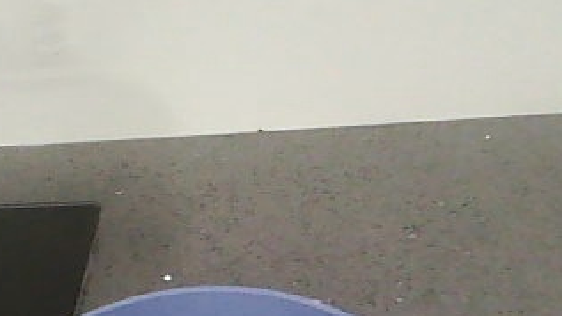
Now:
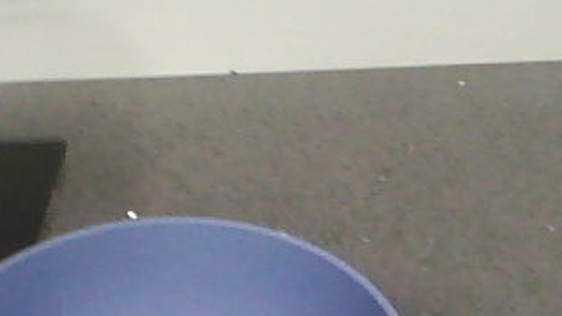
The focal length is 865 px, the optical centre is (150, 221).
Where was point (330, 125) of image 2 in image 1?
[359, 182]
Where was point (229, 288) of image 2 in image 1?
out of view
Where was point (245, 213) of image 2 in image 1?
[279, 274]
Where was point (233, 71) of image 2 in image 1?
[260, 129]
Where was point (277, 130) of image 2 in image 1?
[307, 188]
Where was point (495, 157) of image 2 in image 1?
[525, 212]
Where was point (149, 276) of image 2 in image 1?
out of view
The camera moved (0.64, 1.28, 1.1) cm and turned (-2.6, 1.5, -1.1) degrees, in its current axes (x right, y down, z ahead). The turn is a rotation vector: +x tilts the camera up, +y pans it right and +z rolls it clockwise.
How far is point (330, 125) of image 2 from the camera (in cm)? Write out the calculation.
In image 1: (359, 182)
Lens distortion: small
Without the rotation = (359, 182) rotated by (2.6, -1.5, 1.1) degrees = (337, 147)
Parallax in y = 147 - 125 = 22 px
Pixels from centre = 147 - 221 = -74 px
Depth = (focal length × move down - pixels from centre × move ahead) / parallax = (865 × 1.28 - (-74) × 1.1) / 22 = (1107.2 - (-81.4)) / 22 = 1188.6 / 22 = 54.0 cm
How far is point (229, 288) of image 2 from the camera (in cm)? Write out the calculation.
In image 1: out of view, so can't triangulate
Depth ≈ 32.5 cm
